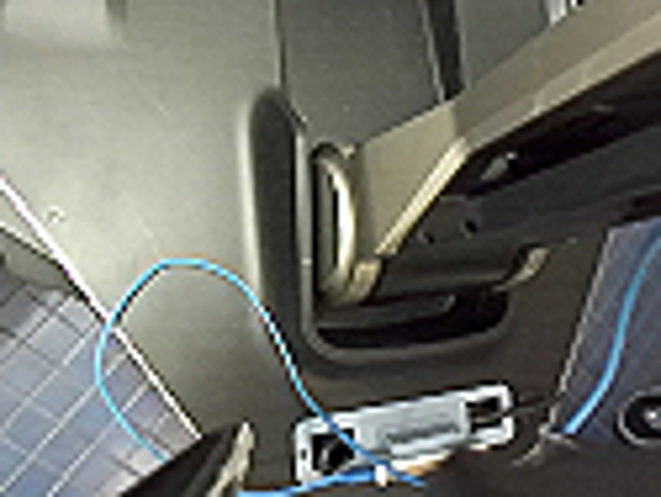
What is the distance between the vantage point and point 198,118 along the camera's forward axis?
0.373 meters

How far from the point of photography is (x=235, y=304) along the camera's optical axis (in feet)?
1.231

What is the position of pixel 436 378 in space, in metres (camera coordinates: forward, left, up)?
(0.444, -0.098, -0.121)

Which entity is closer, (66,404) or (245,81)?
(245,81)

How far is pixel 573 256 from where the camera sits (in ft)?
1.714

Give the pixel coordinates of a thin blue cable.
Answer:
(113, 319)

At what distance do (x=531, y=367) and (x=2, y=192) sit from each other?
19.56 inches

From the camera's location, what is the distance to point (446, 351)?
419mm

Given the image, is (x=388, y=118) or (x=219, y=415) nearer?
(x=219, y=415)

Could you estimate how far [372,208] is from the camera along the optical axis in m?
0.311

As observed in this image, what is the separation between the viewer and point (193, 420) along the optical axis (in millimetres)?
359

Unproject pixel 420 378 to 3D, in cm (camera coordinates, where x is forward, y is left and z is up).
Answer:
(43.8, -8.2, -11.9)

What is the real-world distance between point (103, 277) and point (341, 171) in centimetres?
18.8

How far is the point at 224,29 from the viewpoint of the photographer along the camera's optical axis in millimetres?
390

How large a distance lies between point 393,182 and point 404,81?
0.769 feet

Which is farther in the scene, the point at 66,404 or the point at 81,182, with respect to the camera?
the point at 66,404

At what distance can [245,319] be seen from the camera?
1.243ft

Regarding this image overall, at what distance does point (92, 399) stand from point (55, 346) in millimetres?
88
